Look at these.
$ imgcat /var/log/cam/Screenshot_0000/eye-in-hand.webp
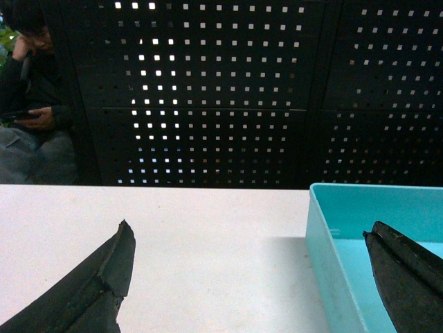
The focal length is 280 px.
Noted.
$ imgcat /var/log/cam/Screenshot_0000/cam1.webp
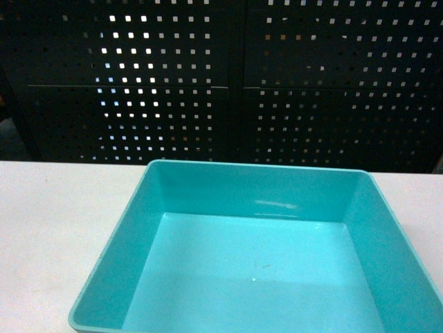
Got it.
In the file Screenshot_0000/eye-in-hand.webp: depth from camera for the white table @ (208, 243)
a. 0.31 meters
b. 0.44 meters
b

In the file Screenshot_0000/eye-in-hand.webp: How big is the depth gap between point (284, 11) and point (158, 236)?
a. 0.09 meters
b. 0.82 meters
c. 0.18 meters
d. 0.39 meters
c

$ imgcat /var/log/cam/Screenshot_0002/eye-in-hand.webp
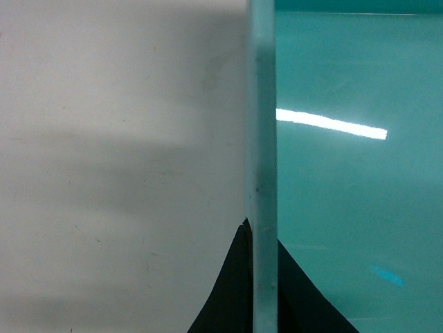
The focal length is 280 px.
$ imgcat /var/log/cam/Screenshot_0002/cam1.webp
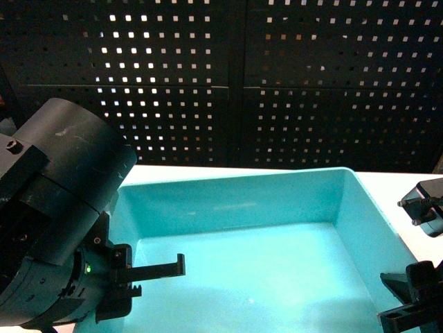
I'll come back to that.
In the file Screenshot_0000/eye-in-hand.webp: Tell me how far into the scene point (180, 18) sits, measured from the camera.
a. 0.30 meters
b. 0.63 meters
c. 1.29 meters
b

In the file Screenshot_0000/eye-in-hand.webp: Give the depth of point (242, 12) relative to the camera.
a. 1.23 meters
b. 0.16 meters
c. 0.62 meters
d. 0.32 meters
c

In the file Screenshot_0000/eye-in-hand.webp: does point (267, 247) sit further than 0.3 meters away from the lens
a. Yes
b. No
a

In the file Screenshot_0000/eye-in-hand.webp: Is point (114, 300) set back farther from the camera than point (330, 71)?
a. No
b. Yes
a

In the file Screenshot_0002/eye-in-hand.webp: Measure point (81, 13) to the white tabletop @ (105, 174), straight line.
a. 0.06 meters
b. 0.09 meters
b

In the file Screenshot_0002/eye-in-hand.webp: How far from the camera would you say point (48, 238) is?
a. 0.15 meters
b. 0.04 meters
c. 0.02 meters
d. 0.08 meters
a

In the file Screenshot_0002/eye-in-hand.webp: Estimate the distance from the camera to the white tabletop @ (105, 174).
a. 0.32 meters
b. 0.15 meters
b

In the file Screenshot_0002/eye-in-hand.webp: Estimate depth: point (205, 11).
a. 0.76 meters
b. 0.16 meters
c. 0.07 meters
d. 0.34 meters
b

